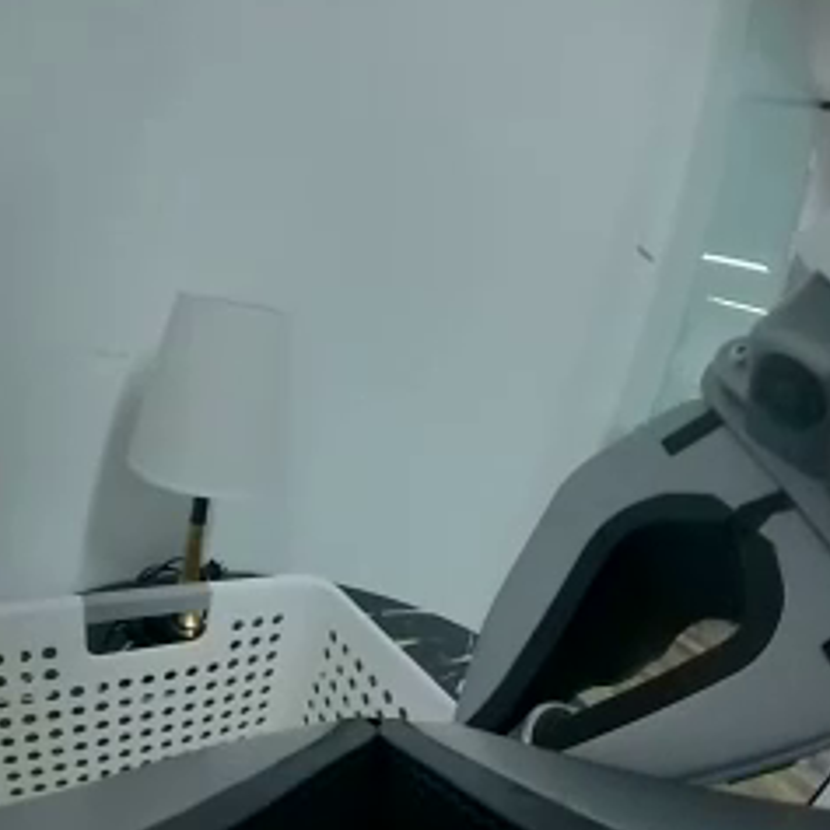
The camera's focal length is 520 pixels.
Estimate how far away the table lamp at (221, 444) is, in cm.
49.2
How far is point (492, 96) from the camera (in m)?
0.69
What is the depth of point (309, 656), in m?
0.38
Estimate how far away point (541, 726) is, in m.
0.12
